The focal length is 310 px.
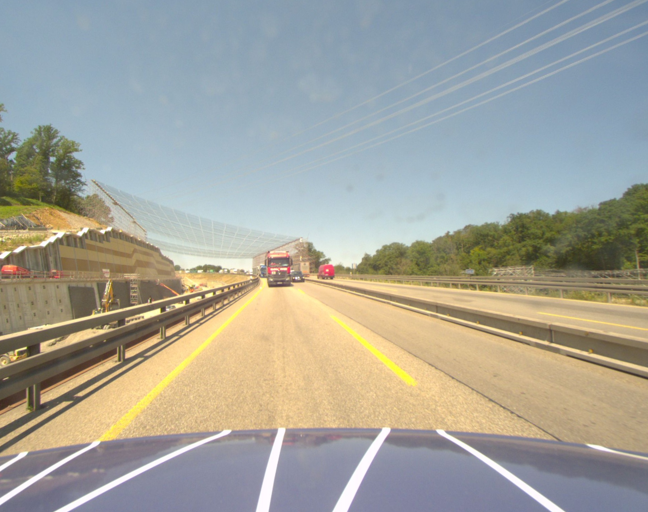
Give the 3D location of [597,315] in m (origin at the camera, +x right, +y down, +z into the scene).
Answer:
(8.50, 1.93, 11.02)

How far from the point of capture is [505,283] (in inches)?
739

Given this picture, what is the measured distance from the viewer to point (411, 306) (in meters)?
11.8

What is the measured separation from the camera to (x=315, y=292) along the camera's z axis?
23889 mm

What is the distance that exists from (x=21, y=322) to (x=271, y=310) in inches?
1773

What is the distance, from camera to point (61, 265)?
50573 millimetres

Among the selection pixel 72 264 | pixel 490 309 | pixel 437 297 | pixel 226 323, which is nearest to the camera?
pixel 226 323

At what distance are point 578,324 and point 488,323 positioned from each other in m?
3.74

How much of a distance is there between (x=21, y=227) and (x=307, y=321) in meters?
77.4

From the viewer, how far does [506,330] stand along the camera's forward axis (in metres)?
7.11

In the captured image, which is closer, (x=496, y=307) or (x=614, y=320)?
(x=614, y=320)

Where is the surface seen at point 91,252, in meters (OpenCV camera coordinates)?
(-51.74, -0.90, 62.22)

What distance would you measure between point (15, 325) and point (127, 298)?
34056mm

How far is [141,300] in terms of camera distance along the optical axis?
235 ft

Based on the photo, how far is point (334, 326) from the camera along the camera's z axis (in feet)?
30.5

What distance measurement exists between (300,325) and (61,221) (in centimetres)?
9085

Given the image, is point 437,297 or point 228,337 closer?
point 228,337

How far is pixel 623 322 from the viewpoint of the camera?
971cm

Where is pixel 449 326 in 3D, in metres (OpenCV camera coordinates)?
(3.44, 2.02, 9.16)

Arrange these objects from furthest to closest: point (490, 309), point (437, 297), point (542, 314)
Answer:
point (437, 297) > point (490, 309) > point (542, 314)

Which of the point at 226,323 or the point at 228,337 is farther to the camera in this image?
the point at 226,323

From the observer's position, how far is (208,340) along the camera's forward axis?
741 centimetres

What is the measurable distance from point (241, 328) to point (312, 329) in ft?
7.31
